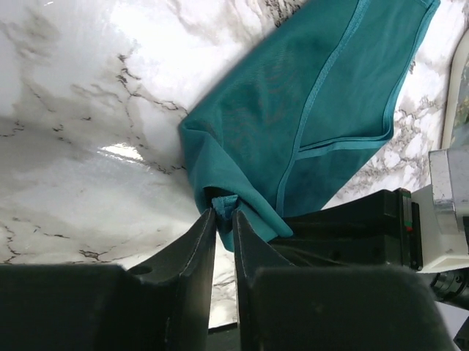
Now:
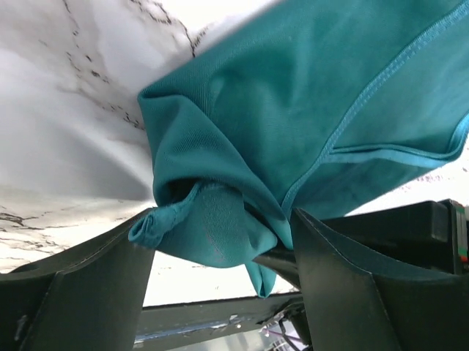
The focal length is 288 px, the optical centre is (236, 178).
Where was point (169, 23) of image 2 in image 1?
[177, 109]
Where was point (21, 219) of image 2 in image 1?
[97, 255]
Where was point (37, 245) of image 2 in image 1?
hidden
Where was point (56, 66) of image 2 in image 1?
[122, 145]
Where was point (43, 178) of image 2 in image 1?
[112, 220]
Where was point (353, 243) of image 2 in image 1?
on the gripper
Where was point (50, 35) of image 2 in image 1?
[120, 130]
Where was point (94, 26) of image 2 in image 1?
[140, 120]
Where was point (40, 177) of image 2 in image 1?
[110, 219]
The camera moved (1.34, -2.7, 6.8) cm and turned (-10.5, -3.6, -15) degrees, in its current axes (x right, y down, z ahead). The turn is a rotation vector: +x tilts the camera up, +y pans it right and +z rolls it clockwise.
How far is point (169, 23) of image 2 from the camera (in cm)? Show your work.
In image 1: (177, 109)
Lens distortion: small
Without the rotation = (177, 109) rotated by (10.5, 3.6, 15) degrees = (220, 40)
Parallax in x = 220 - 169 = 51 px
Pixels from centre = 220 - 236 = -16 px
Depth = (focal length * move right - pixels from centre * move ahead) / parallax = (288 * 1.34 - (-16) * 6.8) / 51 = (385.92 - (-108.8)) / 51 = 494.72 / 51 = 9.7 cm
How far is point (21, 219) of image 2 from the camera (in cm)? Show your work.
In image 1: (97, 255)
Lens distortion: small
Without the rotation = (97, 255) rotated by (10.5, 3.6, 15) degrees = (113, 166)
Parallax in x = 113 - 21 = 92 px
Pixels from centre = 113 - 236 = -123 px
Depth = (focal length * move right - pixels from centre * move ahead) / parallax = (288 * 1.34 - (-123) * 6.8) / 92 = (385.92 - (-836.4)) / 92 = 1222.32 / 92 = 13.3 cm
